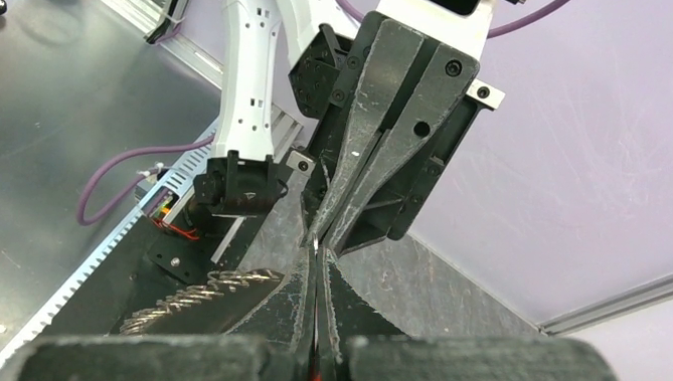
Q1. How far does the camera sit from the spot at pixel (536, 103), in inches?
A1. 27.3

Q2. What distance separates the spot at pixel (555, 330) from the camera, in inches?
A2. 38.0

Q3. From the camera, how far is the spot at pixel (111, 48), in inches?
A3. 26.6

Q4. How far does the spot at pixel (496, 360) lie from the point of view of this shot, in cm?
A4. 3.3

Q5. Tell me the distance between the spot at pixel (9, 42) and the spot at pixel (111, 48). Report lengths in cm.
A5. 13.6

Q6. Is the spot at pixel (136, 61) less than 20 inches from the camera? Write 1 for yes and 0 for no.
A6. 0

